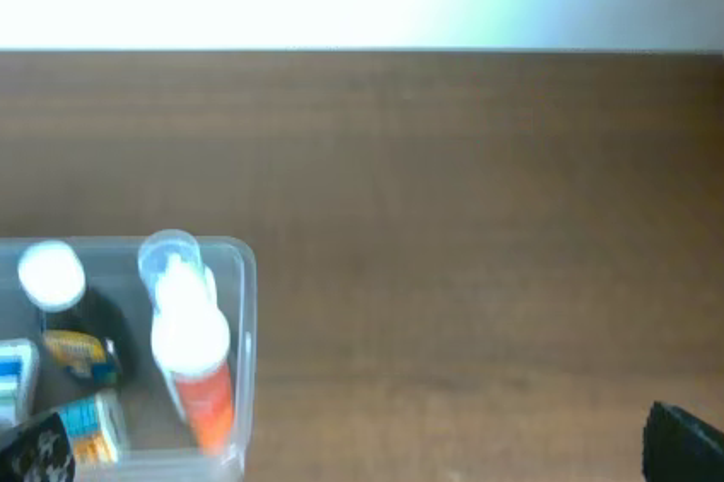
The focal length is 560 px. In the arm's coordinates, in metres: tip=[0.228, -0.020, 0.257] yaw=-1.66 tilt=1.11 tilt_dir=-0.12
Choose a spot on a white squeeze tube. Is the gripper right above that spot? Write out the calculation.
White squeeze tube: at (190, 334)
Spot straight below the gripper: below the image
Error right in the image ~ -0.058 m
Error up in the image ~ 0.091 m
Image right, in the arm's axes = (cos(yaw), sin(yaw)) = (cos(-1.66), sin(-1.66)) = (-0.089, -0.996)
Image up, in the arm's axes = (-sin(yaw), cos(yaw)) = (0.996, -0.089)
Move = error right * image right + error up * image up = -0.058 * (-0.089, -0.996) + 0.091 * (0.996, -0.089) = (0.096, 0.050) m
Target = tip + move = (0.228, -0.020) + (0.096, 0.050) = (0.324, 0.030) m
Distance to move = sqrt(0.096**2 + 0.050**2) = 0.108 m
Lined up (within 0.02 m)? 0.108 >= 0.02, so no
